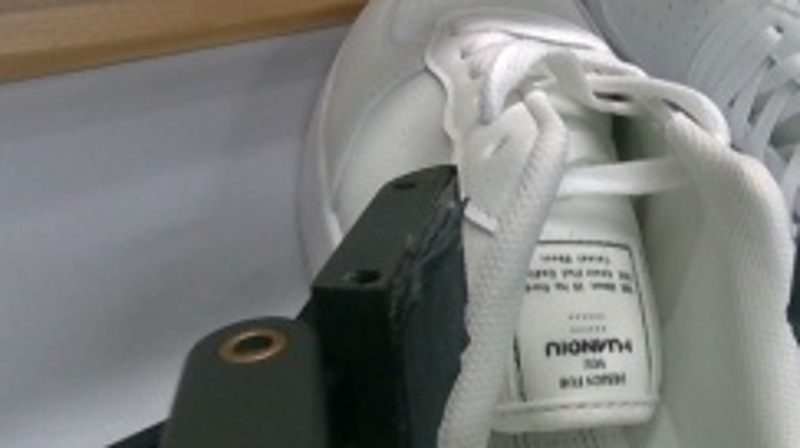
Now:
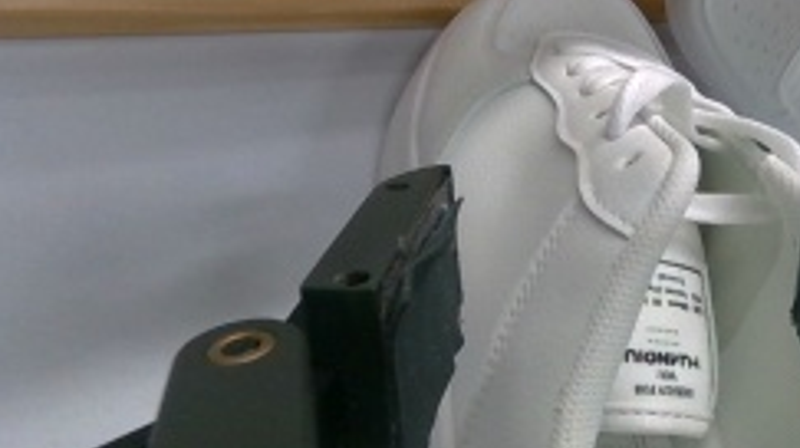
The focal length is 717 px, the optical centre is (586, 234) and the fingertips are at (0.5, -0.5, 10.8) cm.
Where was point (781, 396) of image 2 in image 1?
[718, 372]
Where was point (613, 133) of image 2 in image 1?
[487, 117]
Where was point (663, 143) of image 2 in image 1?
[533, 121]
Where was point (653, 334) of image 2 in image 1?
[576, 321]
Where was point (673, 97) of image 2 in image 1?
[562, 67]
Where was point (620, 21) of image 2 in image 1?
out of view
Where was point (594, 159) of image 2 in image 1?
[467, 149]
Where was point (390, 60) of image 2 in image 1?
[307, 64]
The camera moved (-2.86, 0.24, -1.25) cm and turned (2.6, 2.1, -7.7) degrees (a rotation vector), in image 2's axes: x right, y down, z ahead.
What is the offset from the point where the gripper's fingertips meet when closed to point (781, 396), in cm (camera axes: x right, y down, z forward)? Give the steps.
Same point in image 1: (718, 372)
Lens distortion: small
Without the rotation = (718, 372) rotated by (-2.6, -2.1, 7.7) degrees = (670, 420)
Disparity in x = 670 - 781 = -111 px
Pixels from centre = 670 - 586 = 84 px
Depth = (focal length · move right - pixels from centre · move ahead) / disparity = (717 · (-2.86) - 84 · (-1.25)) / (-111) = (-2050.62 - (-105)) / (-111) = -1945.62 / (-111) = 17.5 cm
Right of the camera = (x - centre x) · depth / focal length = (781 - 586) · 17.5 / 717 = 4.8 cm
Down from the camera = (y - centre y) · depth / focal length = (396 - 234) · 17.5 / 717 = 4.0 cm
From the fingertips = (right, down, depth) - fingertips = (4.8, 4.0, 17.5) - (0.5, -0.5, 10.8) = (4.3, 4.5, 6.7) cm
Would the fingertips close on that exact spot? no
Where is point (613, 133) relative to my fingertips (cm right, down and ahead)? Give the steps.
Same point in image 1: (487, 117)
Lens distortion: small
Without the rotation = (487, 117) rotated by (-2.6, -2.1, 7.7) degrees = (475, 136)
Disparity in x = 475 - 613 = -138 px
Pixels from centre = 475 - 586 = -111 px
Depth = (focal length · move right - pixels from centre · move ahead) / disparity = (717 · (-2.86) - (-111) · (-1.25)) / (-138) = (-2050.62 - 138.75) / (-138) = -2189.37 / (-138) = 15.9 cm
Right of the camera = (x - centre x) · depth / focal length = (613 - 586) · 15.9 / 717 = 0.6 cm
Down from the camera = (y - centre y) · depth / focal length = (133 - 234) · 15.9 / 717 = -2.2 cm
From the fingertips = (right, down, depth) - fingertips = (0.6, -2.2, 15.9) - (0.5, -0.5, 10.8) = (0.1, -1.7, 5.1) cm
Would the fingertips close on that exact spot? no
